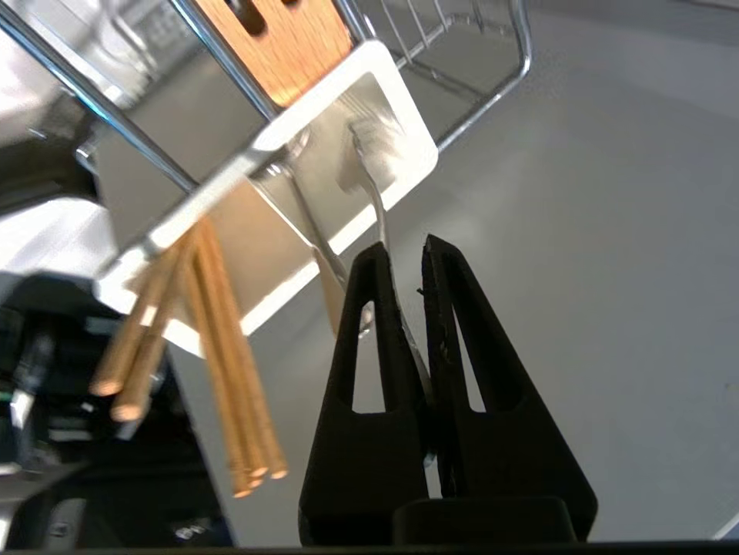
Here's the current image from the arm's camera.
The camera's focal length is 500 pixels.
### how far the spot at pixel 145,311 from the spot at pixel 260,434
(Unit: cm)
7.2 cm

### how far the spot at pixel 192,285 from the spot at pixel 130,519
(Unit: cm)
23.7 cm

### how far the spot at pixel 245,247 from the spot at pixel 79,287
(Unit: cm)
36.2 cm

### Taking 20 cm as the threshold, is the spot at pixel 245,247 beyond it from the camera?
Yep

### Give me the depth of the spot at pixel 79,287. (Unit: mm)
530 mm

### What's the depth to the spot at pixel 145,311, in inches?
7.6 in

